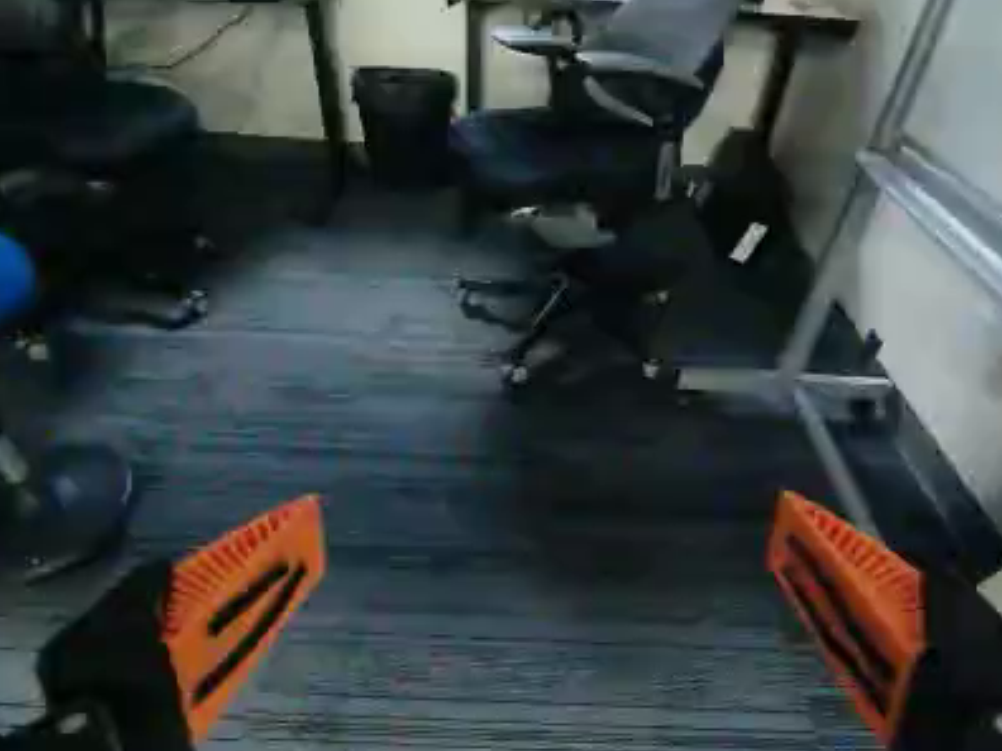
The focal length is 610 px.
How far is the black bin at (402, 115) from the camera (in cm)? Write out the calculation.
Real size ~ 41.8 cm
Opposite edges: (399, 185), (405, 69)
Size in pixels = sqrt((405 - 399)**2 + (185 - 69)**2) = 116 px
Depth = focal length * real size / size in pixels = 610 * 41.8 / 116 = 219.8 cm
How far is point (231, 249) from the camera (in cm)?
197.9
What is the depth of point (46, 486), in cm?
111.0
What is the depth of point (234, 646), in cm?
14.4
